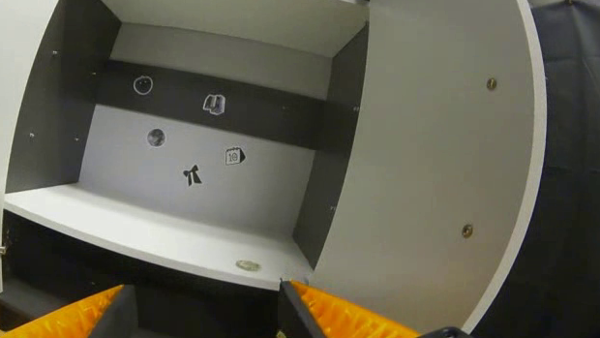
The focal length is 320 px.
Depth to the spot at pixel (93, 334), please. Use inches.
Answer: 3.2
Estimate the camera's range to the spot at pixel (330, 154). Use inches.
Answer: 22.2
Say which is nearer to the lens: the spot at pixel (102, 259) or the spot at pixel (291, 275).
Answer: spot at pixel (291, 275)
